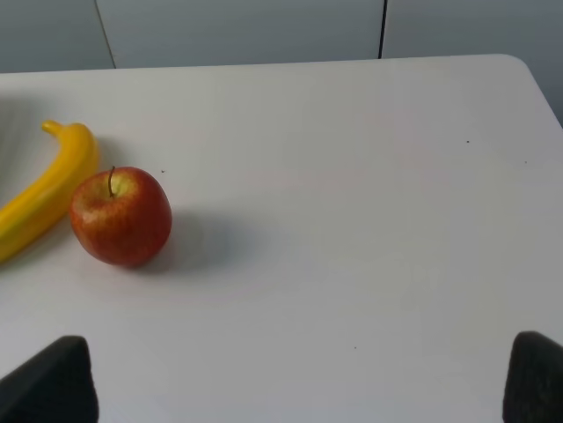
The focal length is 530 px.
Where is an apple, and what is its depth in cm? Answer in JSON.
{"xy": [120, 211], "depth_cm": 41.7}
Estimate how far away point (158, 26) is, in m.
0.750
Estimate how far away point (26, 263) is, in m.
0.472
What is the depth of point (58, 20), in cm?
74.9
